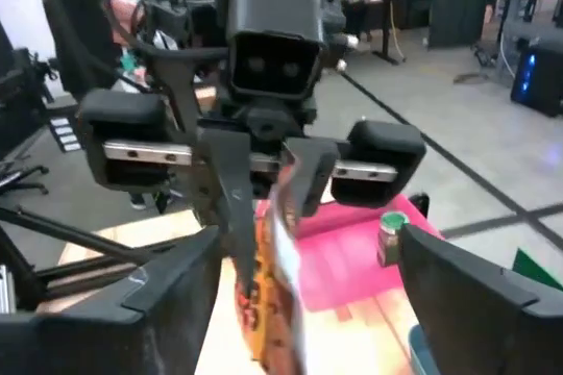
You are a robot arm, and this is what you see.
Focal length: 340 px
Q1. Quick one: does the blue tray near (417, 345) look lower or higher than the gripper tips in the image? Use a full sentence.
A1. The blue tray near (417, 345) is lower in the image.

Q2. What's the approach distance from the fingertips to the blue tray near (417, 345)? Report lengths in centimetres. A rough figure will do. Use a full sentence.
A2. The approach depth from the fingertips to the blue tray near (417, 345) is about 24 centimetres.

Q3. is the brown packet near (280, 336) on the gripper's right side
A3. No

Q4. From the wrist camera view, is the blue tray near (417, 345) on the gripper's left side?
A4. No

